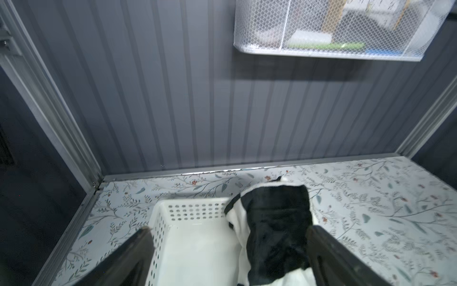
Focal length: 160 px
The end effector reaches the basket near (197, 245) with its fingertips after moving 6.8 cm to the left, 27.0 cm down and 16.2 cm forward.
